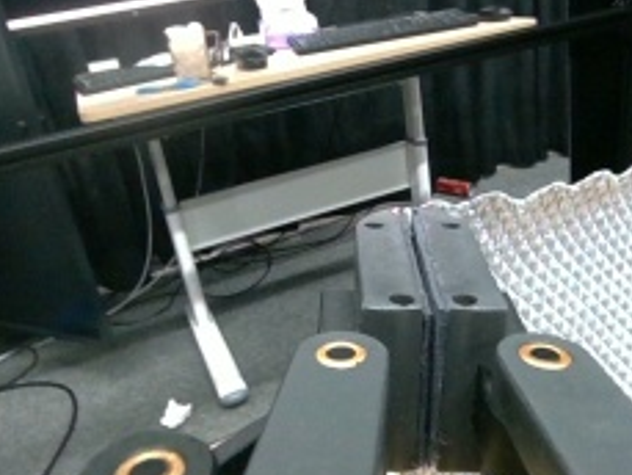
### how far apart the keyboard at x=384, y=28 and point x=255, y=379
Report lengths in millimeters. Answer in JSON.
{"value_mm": 892}

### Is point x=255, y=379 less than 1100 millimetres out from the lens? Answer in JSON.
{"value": false}

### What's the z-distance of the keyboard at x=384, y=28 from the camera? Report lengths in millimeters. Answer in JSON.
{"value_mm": 1341}

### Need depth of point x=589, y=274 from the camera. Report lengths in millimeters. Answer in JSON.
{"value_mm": 144}

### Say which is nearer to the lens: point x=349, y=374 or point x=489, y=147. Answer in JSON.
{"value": "point x=349, y=374"}

